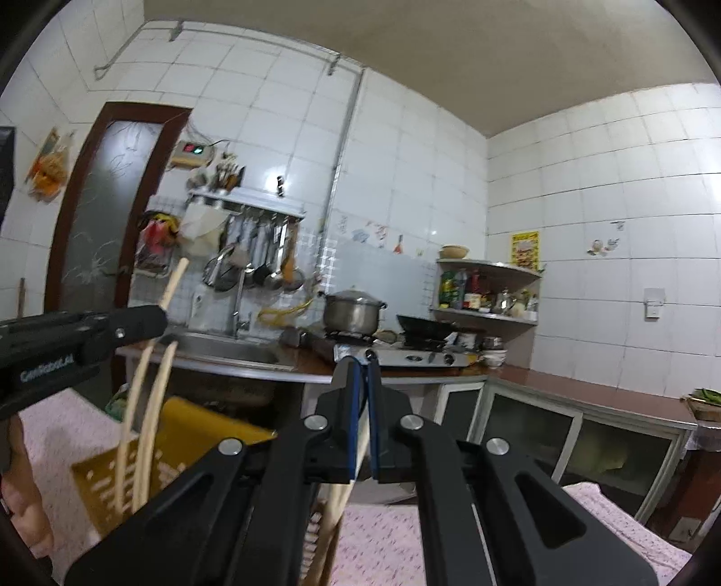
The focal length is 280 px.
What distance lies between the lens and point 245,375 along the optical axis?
2.423ft

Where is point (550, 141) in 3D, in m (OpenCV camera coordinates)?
(1.461, -1.193, 1.518)

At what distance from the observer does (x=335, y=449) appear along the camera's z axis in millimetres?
72

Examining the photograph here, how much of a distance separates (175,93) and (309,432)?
1.834 meters

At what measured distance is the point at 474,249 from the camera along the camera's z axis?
201.4cm

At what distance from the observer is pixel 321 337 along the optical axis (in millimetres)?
1098

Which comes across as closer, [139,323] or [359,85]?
[139,323]

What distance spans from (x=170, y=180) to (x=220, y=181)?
0.299 meters

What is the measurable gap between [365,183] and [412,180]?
373mm

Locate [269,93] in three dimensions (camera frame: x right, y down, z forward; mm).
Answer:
(-544, -1197, 1248)

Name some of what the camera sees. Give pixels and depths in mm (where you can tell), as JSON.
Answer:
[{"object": "pink speckled cloth", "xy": [406, 541]}, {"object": "holder", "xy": [180, 451], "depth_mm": 130}, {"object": "white spoon", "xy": [358, 455]}]

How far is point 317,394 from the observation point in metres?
0.859

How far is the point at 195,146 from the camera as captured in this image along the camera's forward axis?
3.497ft

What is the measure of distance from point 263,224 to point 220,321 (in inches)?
20.18

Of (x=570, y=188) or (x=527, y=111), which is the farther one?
(x=527, y=111)

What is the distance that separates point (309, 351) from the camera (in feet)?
3.923

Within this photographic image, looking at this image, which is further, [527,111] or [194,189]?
[527,111]

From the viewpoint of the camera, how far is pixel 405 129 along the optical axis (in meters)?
1.692
